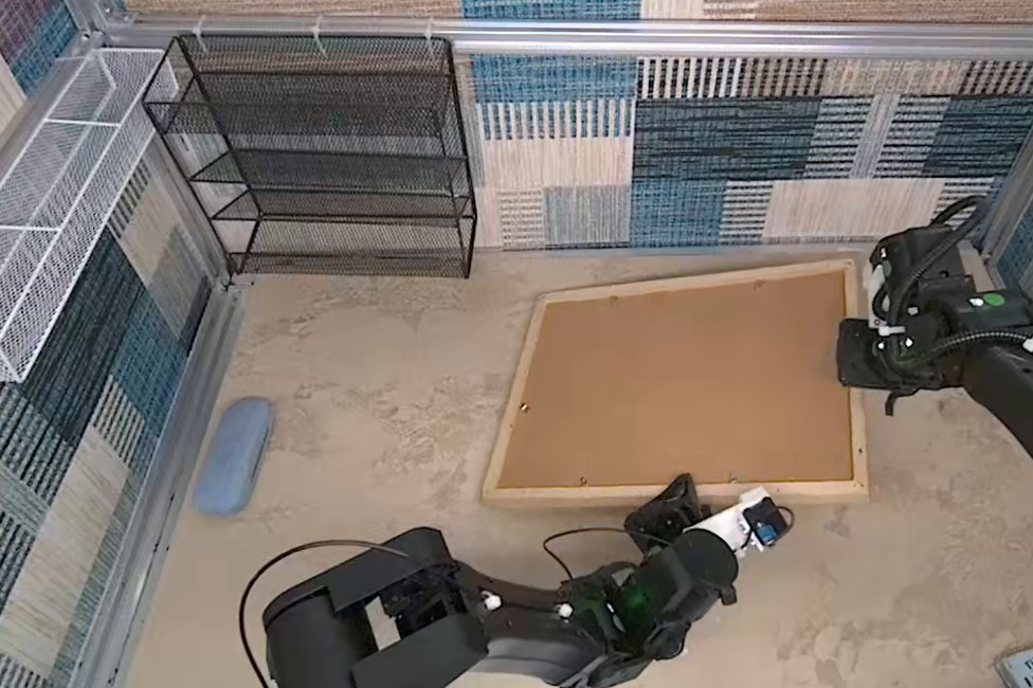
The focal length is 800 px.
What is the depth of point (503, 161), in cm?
115.2
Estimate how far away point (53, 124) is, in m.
0.835
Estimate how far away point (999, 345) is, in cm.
58.6
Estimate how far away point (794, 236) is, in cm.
127.5
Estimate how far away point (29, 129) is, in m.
0.810
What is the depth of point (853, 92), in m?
1.079
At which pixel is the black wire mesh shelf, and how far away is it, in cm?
(310, 152), 112.1 cm
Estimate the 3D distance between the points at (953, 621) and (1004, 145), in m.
0.670
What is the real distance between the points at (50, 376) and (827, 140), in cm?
101.6
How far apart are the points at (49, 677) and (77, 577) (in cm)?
10.5
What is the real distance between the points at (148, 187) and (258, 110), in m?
0.184
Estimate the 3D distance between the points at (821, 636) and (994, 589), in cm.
21.0
